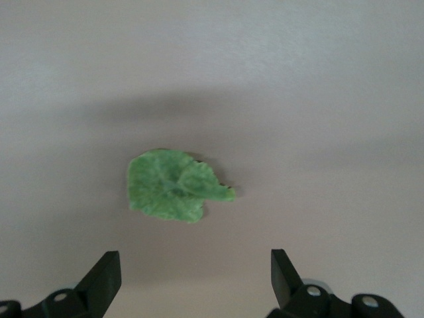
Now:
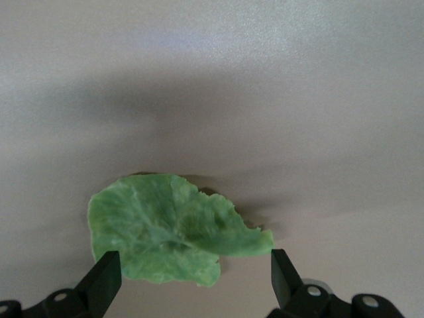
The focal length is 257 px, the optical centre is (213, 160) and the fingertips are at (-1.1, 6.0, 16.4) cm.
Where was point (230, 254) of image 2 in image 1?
[207, 198]
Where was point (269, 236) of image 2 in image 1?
[232, 192]
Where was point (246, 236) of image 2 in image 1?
[218, 189]
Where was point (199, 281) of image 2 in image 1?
[189, 219]
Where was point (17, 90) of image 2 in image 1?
[86, 101]
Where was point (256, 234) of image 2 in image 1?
[224, 189]
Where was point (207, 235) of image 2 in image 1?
[195, 186]
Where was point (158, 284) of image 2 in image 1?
[163, 221]
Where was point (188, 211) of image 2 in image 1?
[186, 171]
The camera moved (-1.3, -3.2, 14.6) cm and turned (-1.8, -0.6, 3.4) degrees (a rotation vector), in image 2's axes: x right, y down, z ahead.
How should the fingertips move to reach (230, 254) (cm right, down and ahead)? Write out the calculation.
In image 1: (207, 198)
Lens distortion: small
With the camera's turn undone = (207, 198) rotated by (1.8, 0.6, -3.4) degrees = (212, 190)
Shift in y = 190 - 254 = -64 px
Pixels from centre = 190 - 160 = 30 px
Depth = (focal length * move down - pixels from centre * move ahead) / shift = (257 * (-3.2) - 30 * 14.6) / (-64) = (-822.4 - 438) / (-64) = -1260.4 / (-64) = 19.7 cm
Right of the camera = (x - centre x) * depth / focal length = (230 - 213) * 19.7 / 257 = 1.3 cm
Down from the camera = (y - centre y) * depth / focal length = (254 - 160) * 19.7 / 257 = 7.2 cm
Offset = (right, down, depth) - fingertips = (1.3, 7.2, 19.7) - (-1.1, 6.0, 16.4) = (2.4, 1.2, 3.3) cm
Would closing now pinch that exact spot? no
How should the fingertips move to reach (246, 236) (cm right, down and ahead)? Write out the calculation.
In image 1: (218, 189)
Lens distortion: small
With the camera's turn undone = (218, 189) rotated by (1.8, 0.6, -3.4) degrees = (222, 180)
Shift in y = 180 - 236 = -56 px
Pixels from centre = 180 - 160 = 20 px
Depth = (focal length * move down - pixels from centre * move ahead) / shift = (257 * (-3.2) - 20 * 14.6) / (-56) = (-822.4 - 292) / (-56) = -1114.4 / (-56) = 19.9 cm
Right of the camera = (x - centre x) * depth / focal length = (246 - 213) * 19.9 / 257 = 2.6 cm
Down from the camera = (y - centre y) * depth / focal length = (236 - 160) * 19.9 / 257 = 5.9 cm
Offset = (right, down, depth) - fingertips = (2.6, 5.9, 19.9) - (-1.1, 6.0, 16.4) = (3.7, -0.1, 3.5) cm
Would closing now pinch that exact spot? no
